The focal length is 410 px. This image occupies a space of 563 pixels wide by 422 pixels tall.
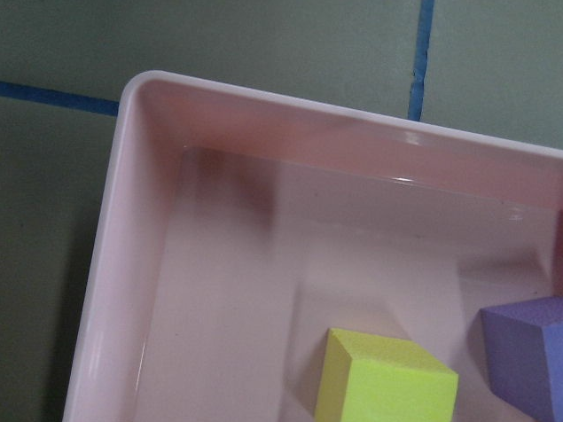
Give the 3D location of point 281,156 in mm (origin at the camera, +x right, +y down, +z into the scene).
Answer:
(0, -37, 276)

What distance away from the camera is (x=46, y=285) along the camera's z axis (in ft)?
0.886

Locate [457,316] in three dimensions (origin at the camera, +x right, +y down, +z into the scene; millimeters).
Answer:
(125, 75, 292)

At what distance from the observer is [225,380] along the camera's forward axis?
27.5 centimetres

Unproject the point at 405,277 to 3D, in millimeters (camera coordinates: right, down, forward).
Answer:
(87, 47, 290)

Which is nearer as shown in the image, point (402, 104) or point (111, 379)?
point (111, 379)

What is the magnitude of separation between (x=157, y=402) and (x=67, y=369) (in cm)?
6.2

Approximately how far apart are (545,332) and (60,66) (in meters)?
0.347

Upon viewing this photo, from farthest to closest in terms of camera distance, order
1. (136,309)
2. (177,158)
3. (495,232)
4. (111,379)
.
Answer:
(495,232)
(177,158)
(136,309)
(111,379)

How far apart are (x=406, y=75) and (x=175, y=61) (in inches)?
6.50

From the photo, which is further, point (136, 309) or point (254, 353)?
point (254, 353)

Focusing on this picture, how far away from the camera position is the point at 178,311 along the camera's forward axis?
27.5cm

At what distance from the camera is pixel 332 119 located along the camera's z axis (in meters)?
0.194

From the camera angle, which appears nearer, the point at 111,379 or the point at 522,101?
the point at 111,379

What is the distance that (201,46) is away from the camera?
0.288 meters

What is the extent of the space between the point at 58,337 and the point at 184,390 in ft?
0.295

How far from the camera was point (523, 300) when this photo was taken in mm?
297

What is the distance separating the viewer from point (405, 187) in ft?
0.963

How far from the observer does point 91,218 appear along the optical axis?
0.275m

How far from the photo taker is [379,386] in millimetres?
223

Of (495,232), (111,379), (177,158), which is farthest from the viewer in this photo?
(495,232)

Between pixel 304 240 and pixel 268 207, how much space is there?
0.034m

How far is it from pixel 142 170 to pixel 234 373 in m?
0.151
